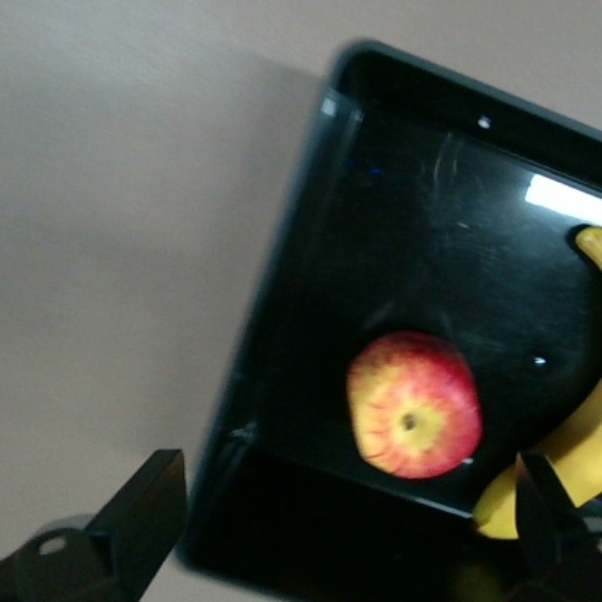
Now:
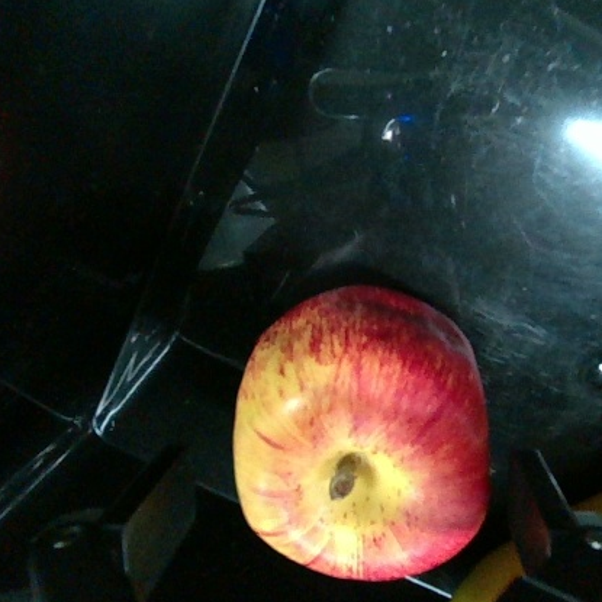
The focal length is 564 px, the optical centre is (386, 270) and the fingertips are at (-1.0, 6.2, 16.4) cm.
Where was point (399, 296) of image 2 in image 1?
[420, 334]
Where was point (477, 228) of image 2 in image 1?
[455, 293]
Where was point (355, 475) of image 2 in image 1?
[415, 419]
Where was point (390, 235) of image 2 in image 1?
[408, 302]
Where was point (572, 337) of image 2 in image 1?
[516, 345]
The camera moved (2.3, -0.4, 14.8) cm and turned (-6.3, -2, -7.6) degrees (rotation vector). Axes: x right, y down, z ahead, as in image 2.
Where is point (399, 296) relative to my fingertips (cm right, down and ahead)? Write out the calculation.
Match in image 1: (420, 334)
Lens distortion: small
Without the rotation = (420, 334) rotated by (6.3, 2, 7.6) degrees = (435, 277)
Parallax in x = 435 − 399 = 36 px
Pixels from centre = 435 − 386 = 49 px
Depth = (focal length × move right − pixels from centre × move ahead) ÷ parallax = (564 × 2.3 − 49 × 14.8) ÷ 36 = (1297.2 − 725.2) ÷ 36 = 572 ÷ 36 = 15.9 cm
Right of the camera = (x − centre x) × depth ÷ focal length = (399 − 386) × 15.9 ÷ 564 = 0.4 cm
Down from the camera = (y − centre y) × depth ÷ focal length = (296 − 270) × 15.9 ÷ 564 = 0.7 cm
From the fingertips = (right, down, depth) − fingertips = (0.4, 0.7, 15.9) − (-1.0, 6.2, 16.4) = (1.4, -5.5, -0.5) cm
Would the fingertips close on that exact spot? no
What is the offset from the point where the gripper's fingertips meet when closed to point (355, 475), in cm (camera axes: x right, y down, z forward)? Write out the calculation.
Match in image 1: (415, 419)
Lens distortion: small
Without the rotation = (415, 419) rotated by (6.3, 2, 7.6) degrees = (418, 358)
Parallax in y = 358 − 475 = -117 px
Pixels from centre = 358 − 270 = 88 px
Depth = (focal length × move down − pixels from centre × move ahead) ÷ parallax = (564 × (-0.4) − 88 × 14.8) ÷ (-117) = (-225.6 − 1302.4) ÷ (-117) = -1528 ÷ (-117) = 13.1 cm
Right of the camera = (x − centre x) × depth ÷ focal length = (355 − 386) × 13.1 ÷ 564 = -0.7 cm
Down from the camera = (y − centre y) × depth ÷ focal length = (475 − 270) × 13.1 ÷ 564 = 4.8 cm
From the fingertips = (right, down, depth) − fingertips = (-0.7, 4.8, 13.1) − (-1.0, 6.2, 16.4) = (0.3, -1.4, -3.3) cm
Would the fingertips close on that exact spot? maybe
